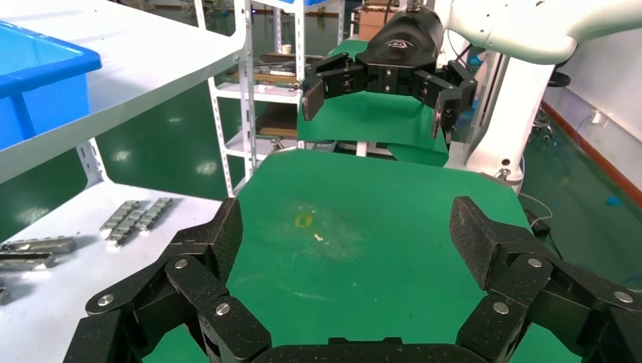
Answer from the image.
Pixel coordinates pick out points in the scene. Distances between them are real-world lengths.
The spot at (x=417, y=331) and the spot at (x=100, y=218) sit about 75cm from each other.
Between the spot at (x=282, y=273) and the spot at (x=318, y=162), the one that lies farther from the camera is the spot at (x=318, y=162).
From the camera's viewpoint, the farther of the spot at (x=417, y=331) and the spot at (x=110, y=197) is the spot at (x=110, y=197).
In camera coordinates, the spot at (x=507, y=109) has a depth of 170cm.
